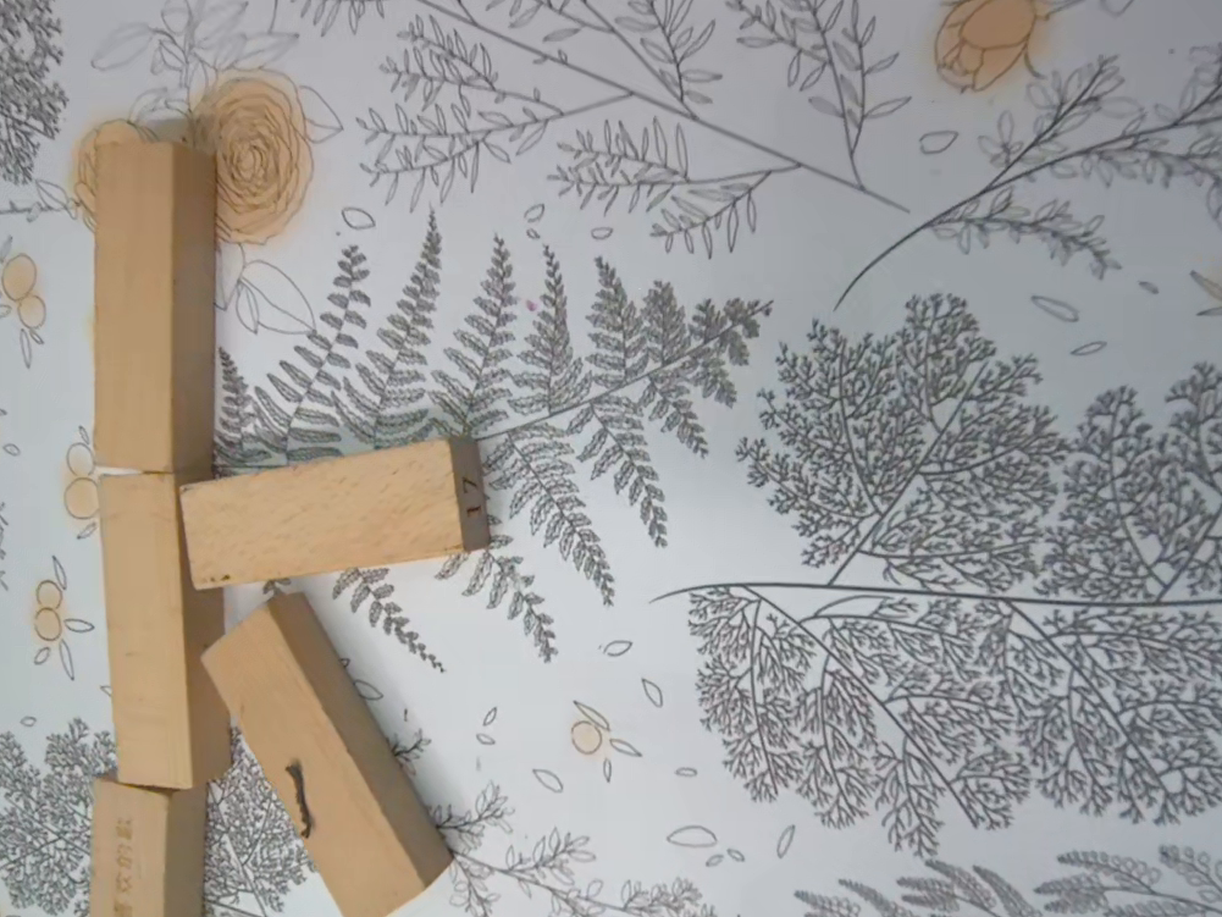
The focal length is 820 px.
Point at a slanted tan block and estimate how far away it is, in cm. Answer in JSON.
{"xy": [161, 617], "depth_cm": 21.0}
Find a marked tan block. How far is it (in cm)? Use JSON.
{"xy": [324, 755], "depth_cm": 20.0}
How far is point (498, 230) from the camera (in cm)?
19.4
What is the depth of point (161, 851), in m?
0.215
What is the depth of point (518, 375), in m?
0.195
